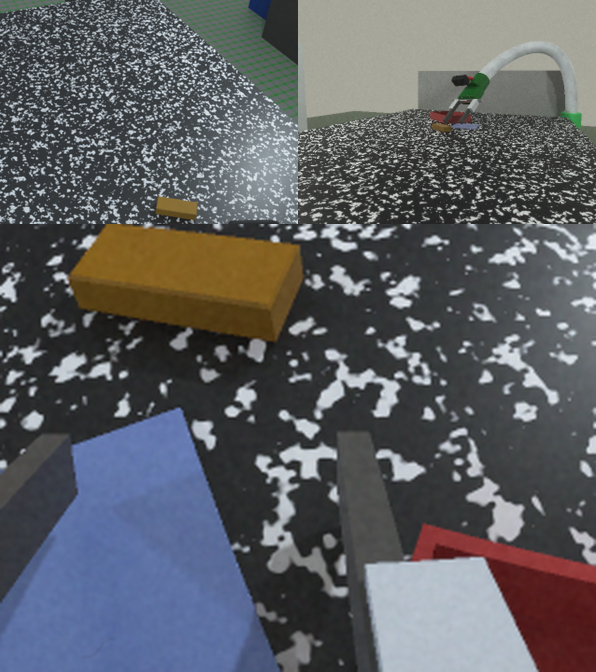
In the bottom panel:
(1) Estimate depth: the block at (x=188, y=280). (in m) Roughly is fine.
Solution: The depth is 0.20 metres.
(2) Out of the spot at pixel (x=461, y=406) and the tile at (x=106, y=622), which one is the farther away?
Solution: The farther one is the spot at pixel (x=461, y=406).
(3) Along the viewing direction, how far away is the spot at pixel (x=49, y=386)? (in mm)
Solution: It's about 202 millimetres away.
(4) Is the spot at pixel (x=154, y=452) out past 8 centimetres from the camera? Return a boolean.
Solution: true
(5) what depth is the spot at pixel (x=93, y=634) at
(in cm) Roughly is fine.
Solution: 15 centimetres.
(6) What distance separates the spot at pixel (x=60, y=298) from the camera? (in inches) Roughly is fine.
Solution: That's 9 inches.
